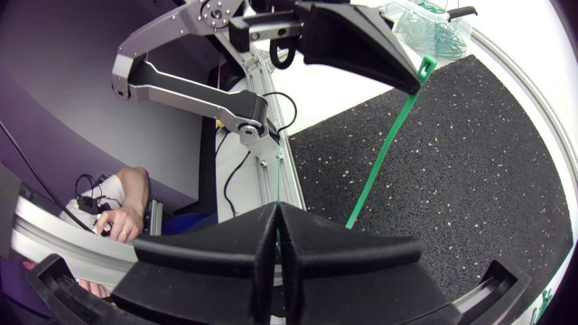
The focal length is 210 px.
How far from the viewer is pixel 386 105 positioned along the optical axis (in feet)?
1.315

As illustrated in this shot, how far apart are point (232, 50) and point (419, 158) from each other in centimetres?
62.8

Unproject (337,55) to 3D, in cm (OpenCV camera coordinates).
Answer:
(4.0, -6.8, 13.0)

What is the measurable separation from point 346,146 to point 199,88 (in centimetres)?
30.6

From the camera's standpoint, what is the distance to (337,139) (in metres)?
0.424

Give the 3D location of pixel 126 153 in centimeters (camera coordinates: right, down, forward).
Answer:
(-96.1, 1.0, 102.3)

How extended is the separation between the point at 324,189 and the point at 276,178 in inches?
3.97

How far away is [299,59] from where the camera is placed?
65.6 centimetres

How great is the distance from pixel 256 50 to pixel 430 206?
672 mm

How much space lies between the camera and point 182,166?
1.490 metres

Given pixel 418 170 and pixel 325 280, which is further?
pixel 418 170

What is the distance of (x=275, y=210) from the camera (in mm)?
90

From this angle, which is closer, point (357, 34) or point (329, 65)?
point (357, 34)

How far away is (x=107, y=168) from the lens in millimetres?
955

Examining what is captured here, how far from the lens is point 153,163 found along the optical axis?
4.007 feet

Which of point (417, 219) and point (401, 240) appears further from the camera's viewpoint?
point (417, 219)

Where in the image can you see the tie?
[386, 147]

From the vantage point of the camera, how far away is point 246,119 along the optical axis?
1.144ft
